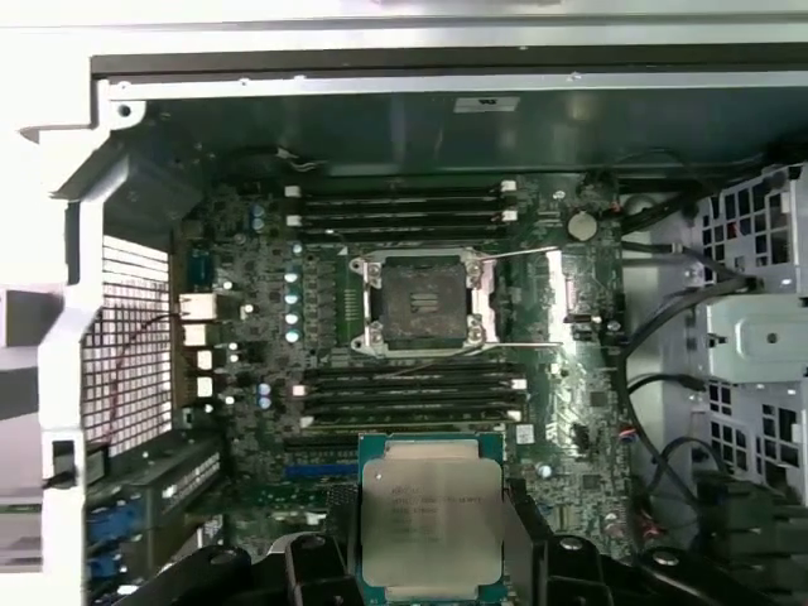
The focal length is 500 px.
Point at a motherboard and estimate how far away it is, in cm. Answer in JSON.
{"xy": [419, 303], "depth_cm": 35.4}
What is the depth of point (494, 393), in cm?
35.1
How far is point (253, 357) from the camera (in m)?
0.350
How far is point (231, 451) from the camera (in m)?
0.351
